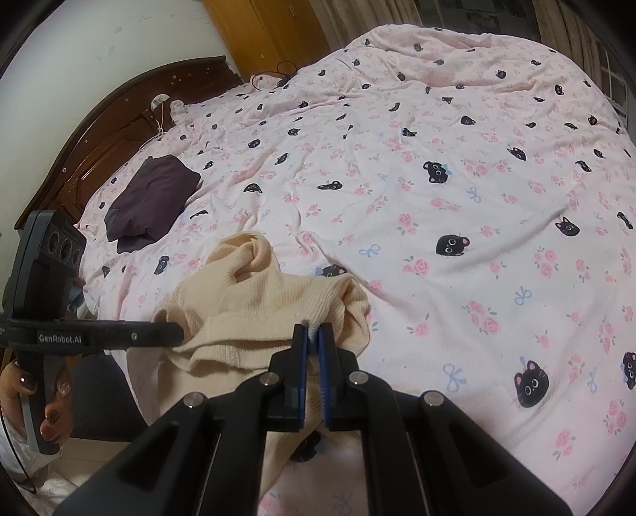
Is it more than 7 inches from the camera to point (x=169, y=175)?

yes

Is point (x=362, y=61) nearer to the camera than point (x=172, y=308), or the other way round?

point (x=172, y=308)

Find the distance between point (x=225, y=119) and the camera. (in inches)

31.1 inches

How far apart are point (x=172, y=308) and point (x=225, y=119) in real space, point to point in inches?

35.5 inches

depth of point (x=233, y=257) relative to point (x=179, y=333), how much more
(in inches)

1.6 inches

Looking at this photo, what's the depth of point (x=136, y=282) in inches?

12.2 inches

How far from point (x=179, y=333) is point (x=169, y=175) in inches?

15.0 inches

